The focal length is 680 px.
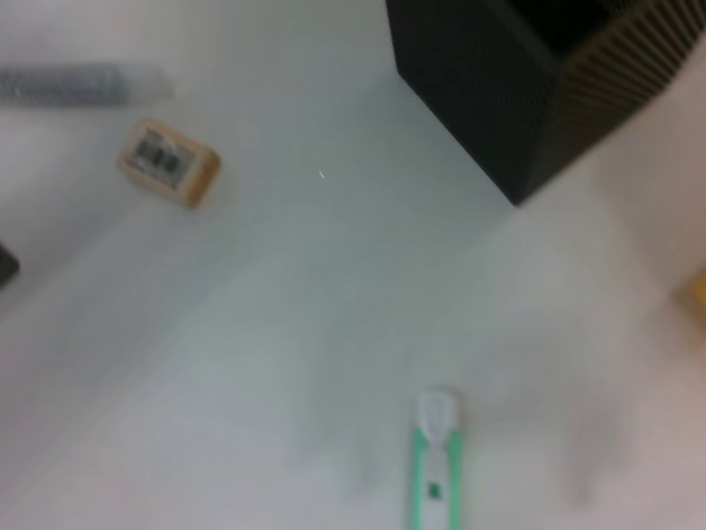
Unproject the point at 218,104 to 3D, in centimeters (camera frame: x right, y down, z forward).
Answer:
(-5.3, -6.4, 27.2)

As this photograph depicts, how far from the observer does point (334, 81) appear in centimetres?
26.7

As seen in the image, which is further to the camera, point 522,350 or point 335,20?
point 335,20

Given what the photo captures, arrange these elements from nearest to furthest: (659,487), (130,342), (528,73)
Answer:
1. (528,73)
2. (659,487)
3. (130,342)

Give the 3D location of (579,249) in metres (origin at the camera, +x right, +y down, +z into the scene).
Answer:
(0.080, -0.006, 0.242)

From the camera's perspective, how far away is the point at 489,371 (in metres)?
0.237

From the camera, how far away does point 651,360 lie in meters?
0.231

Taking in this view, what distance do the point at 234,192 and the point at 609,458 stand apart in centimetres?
16.4

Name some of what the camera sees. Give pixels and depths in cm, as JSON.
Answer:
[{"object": "white desk", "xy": [331, 288], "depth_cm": 25.1}, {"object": "pen holder", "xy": [532, 74], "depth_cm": 15.9}, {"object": "eraser", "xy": [168, 163], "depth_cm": 25.7}]

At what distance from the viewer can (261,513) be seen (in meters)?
0.238

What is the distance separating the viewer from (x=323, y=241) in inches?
10.03

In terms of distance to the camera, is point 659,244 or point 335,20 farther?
point 335,20

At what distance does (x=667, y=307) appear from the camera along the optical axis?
0.234 m

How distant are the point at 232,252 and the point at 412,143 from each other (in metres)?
0.080

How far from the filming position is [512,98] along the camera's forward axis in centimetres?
18.0

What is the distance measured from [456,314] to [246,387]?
8.0 cm

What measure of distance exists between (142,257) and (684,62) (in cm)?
20.4

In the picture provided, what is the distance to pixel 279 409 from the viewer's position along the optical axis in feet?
0.802
